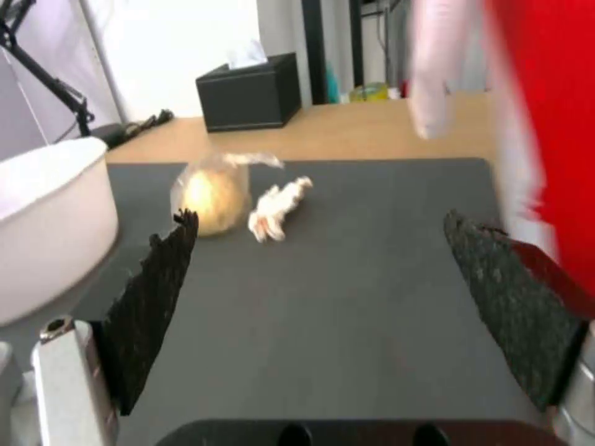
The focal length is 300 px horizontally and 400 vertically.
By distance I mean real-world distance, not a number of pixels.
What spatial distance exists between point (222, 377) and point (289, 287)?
85 millimetres

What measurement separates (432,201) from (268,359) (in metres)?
0.23

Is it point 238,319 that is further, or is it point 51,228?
point 51,228

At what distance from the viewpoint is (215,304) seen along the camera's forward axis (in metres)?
0.28

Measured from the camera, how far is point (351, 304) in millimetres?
254

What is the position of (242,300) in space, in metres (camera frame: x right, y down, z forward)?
(-0.052, 0.054, 0.279)

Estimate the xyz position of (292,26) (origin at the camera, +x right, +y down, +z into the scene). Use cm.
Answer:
(-1.9, -40.3, 82.1)

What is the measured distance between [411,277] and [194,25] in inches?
28.66

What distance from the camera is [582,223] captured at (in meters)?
0.12

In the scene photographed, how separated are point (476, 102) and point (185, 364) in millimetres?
544

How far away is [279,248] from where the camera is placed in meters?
0.33

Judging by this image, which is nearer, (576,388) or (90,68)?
(576,388)

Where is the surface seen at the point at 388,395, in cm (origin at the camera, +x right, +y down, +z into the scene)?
(5.9, 8.5, 19.6)

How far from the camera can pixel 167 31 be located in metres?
0.78

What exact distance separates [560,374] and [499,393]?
0.446ft

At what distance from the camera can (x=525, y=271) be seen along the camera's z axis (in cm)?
8.3

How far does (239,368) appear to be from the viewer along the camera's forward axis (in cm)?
23.0

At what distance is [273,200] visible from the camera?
35.0cm

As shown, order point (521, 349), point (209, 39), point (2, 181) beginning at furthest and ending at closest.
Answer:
1. point (209, 39)
2. point (2, 181)
3. point (521, 349)

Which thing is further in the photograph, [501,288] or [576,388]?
[501,288]

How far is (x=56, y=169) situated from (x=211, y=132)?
314mm

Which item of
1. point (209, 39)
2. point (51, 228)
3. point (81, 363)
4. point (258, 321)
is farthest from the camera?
point (209, 39)

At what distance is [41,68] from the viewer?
0.74m
